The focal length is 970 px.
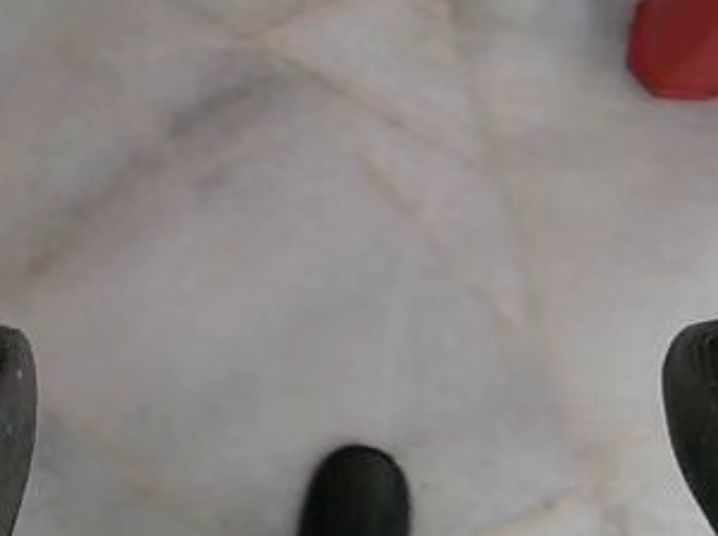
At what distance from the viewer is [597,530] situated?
0.649m

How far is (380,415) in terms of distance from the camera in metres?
0.665

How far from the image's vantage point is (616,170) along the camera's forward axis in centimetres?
69.7

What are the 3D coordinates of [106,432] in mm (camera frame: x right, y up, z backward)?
(-181, -117, -664)

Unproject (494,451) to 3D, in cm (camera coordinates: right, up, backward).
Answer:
(8.7, -12.2, -65.9)

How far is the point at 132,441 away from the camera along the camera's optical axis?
2.176ft

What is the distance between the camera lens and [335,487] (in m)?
0.636

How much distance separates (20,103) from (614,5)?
437 mm

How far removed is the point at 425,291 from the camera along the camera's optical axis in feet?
2.234

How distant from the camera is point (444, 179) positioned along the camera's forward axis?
2.277ft

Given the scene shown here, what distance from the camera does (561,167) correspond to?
0.696 metres

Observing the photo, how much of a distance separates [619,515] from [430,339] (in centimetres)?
16.4

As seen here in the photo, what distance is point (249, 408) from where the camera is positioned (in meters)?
0.667

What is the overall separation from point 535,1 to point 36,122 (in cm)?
37.4

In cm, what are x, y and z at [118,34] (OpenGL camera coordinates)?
(-18.3, 17.7, -70.9)

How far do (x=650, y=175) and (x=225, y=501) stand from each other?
1.206 feet

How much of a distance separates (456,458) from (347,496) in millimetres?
81

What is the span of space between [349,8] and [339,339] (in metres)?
0.242
